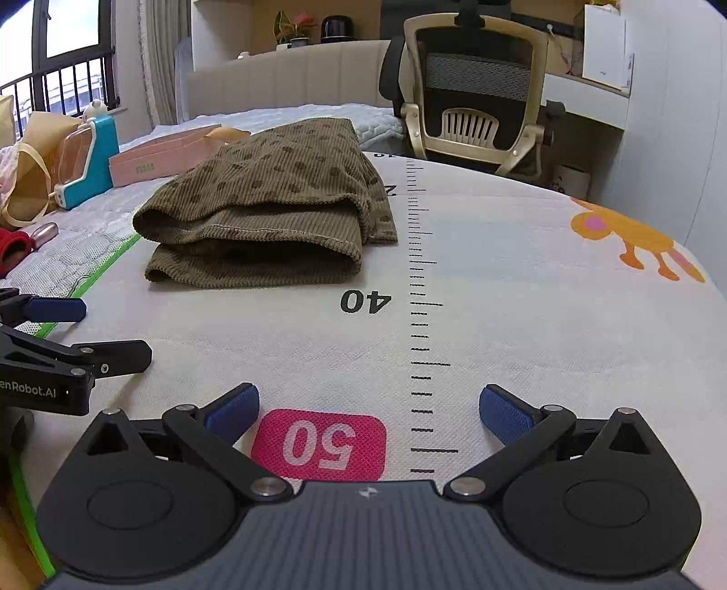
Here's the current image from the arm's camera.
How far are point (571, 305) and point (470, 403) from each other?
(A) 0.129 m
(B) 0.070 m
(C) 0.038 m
A
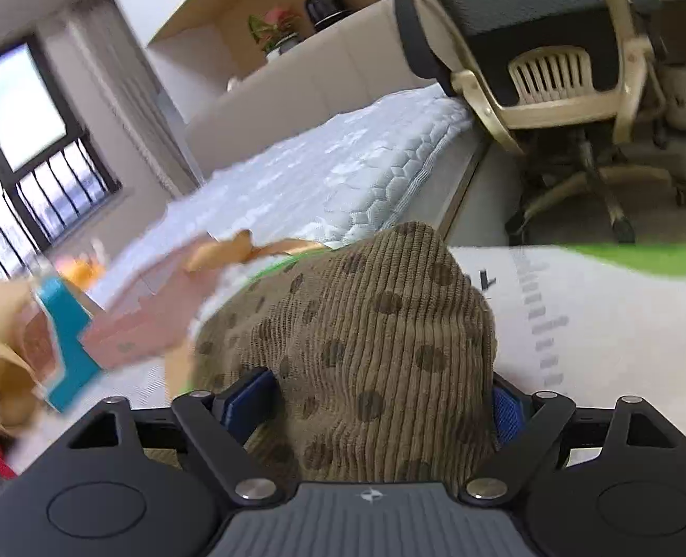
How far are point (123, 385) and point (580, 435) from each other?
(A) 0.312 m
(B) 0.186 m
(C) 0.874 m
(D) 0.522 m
D
